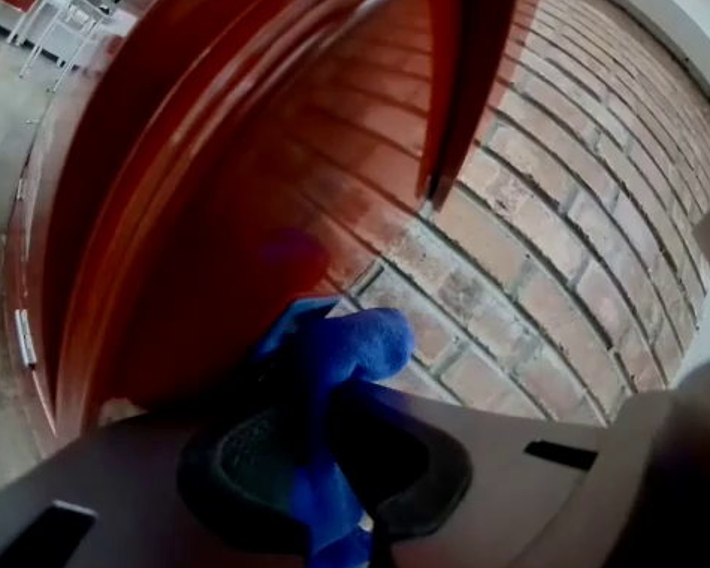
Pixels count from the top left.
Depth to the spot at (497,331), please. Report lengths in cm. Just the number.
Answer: 22
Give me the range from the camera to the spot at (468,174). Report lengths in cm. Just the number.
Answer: 22
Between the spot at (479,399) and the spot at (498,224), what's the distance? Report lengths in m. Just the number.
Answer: 0.19
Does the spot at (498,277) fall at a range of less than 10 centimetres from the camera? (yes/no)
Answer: No.
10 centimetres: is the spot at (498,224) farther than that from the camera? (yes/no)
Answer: Yes.
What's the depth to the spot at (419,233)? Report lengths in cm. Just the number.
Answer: 23
